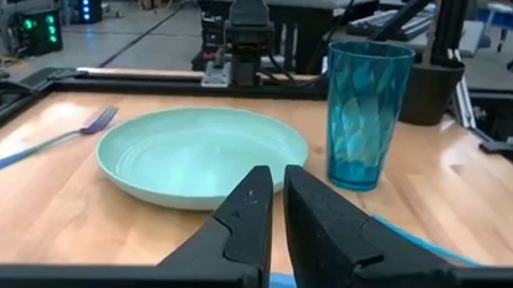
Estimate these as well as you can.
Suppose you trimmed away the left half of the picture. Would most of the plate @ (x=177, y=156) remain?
no

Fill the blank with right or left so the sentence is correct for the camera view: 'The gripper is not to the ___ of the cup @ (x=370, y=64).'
right

